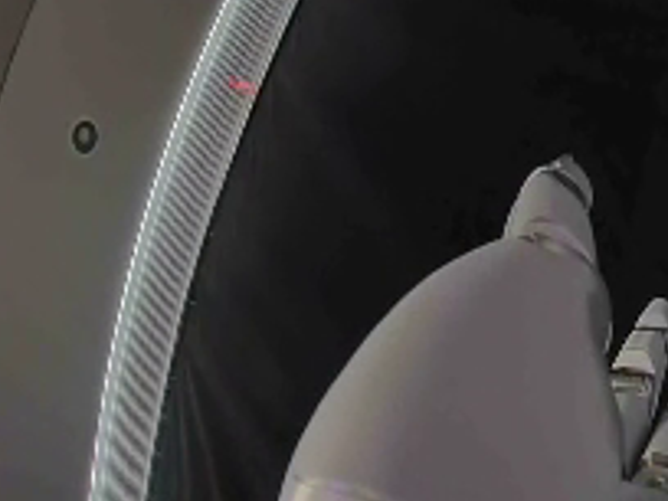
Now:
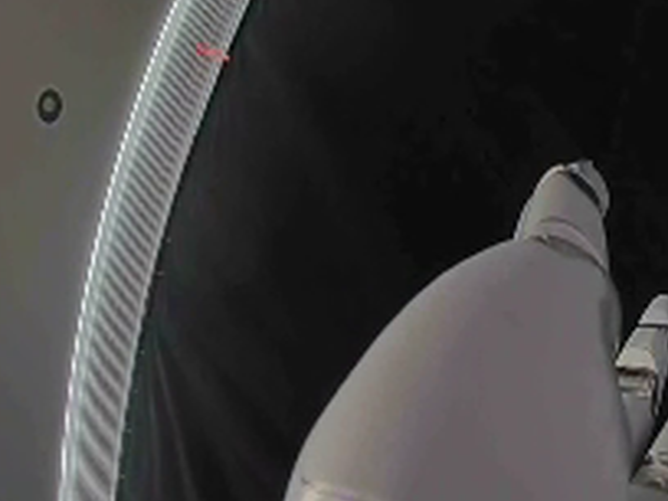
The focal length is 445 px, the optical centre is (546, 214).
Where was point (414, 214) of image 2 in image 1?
[449, 252]
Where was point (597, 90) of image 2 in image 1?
[630, 129]
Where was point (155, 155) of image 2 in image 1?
[189, 187]
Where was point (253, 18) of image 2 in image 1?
[286, 54]
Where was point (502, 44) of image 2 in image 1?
[535, 83]
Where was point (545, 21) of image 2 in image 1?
[577, 60]
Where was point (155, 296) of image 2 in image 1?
[188, 323]
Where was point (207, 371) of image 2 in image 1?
[240, 401]
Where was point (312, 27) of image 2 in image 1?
[345, 65]
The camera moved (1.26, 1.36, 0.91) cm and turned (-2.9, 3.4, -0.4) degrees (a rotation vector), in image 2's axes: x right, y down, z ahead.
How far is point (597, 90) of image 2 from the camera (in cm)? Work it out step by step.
Same point in image 1: (630, 129)
Lens distortion: too large to triangulate
Estimated depth ≈ 68.4 cm
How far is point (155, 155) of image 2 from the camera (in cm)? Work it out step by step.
Same point in image 1: (189, 187)
Lens distortion: too large to triangulate
Estimated depth ≈ 100.2 cm
